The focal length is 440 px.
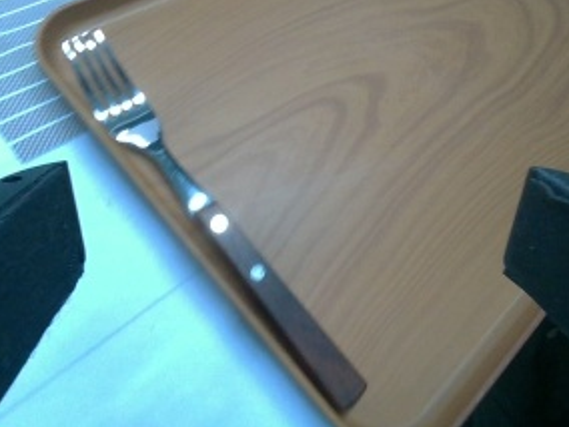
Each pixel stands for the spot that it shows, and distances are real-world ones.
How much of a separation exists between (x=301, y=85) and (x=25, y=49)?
14.5cm

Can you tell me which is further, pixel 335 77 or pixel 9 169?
pixel 335 77

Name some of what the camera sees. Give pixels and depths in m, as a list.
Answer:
- fork [211,221]: 0.190 m

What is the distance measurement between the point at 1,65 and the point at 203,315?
0.531 ft

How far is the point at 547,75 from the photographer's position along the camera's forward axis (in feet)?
0.949

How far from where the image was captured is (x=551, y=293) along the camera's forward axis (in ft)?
0.267

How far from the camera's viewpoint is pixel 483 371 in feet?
0.599

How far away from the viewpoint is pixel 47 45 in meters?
0.209

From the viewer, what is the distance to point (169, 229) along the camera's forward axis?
19.1cm

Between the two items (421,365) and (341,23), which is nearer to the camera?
(421,365)

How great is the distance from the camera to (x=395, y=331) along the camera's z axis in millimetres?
187

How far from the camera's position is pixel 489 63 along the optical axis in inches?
11.10

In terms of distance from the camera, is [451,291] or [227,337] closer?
[227,337]

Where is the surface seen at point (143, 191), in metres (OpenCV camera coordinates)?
(-0.062, -0.010, 0.187)

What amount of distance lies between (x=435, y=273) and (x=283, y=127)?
0.103 meters

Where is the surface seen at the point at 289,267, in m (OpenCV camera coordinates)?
(0.002, 0.024, 0.190)

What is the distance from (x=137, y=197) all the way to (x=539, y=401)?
0.195m

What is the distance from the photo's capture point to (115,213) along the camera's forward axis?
18.8cm
